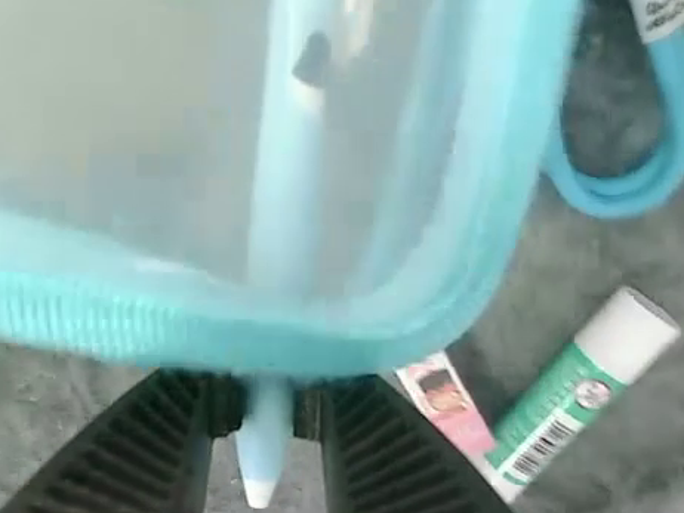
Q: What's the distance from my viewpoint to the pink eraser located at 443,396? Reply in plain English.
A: The estimated depth of the pink eraser located at 443,396 from the camera is 8 inches.
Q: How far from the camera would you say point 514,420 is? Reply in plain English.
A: In this image, the depth of point 514,420 is roughly 8 inches.
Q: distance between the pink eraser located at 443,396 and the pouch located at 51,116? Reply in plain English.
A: The vector from the pink eraser located at 443,396 to the pouch located at 51,116 has a length of 5 inches.
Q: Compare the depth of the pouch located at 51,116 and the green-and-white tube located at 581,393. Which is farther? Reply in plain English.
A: In this photo, of the pouch located at 51,116 and the green-and-white tube located at 581,393, the more distant one is the green-and-white tube.
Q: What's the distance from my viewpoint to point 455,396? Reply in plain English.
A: In this image, the depth of point 455,396 is roughly 8 inches.
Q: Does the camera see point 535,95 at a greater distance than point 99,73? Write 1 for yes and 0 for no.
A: 0
